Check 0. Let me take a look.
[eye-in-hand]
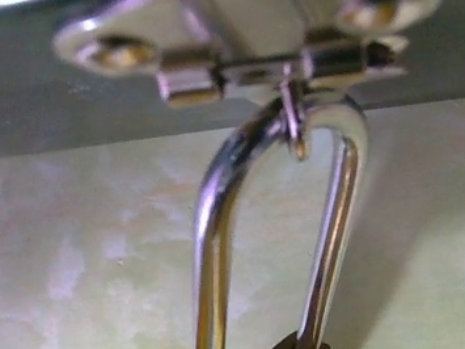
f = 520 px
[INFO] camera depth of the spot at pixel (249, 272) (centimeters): 11.1
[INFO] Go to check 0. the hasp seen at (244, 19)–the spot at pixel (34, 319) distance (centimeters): 10.2
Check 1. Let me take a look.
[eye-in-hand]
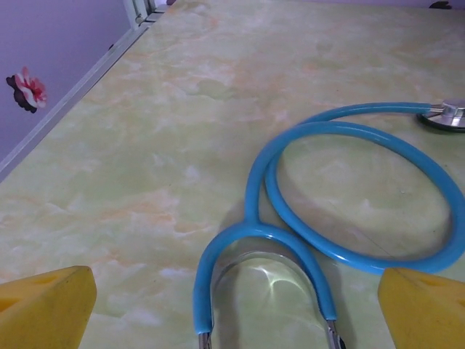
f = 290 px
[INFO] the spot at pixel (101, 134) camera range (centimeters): 22.9
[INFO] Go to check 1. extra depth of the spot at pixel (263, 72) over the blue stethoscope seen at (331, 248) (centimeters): 12.1
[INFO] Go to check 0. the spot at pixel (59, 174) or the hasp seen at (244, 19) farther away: spot at pixel (59, 174)
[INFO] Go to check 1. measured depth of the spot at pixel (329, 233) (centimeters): 16.6
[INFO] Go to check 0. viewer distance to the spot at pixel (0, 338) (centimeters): 12.7
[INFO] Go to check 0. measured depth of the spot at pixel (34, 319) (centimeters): 12.4
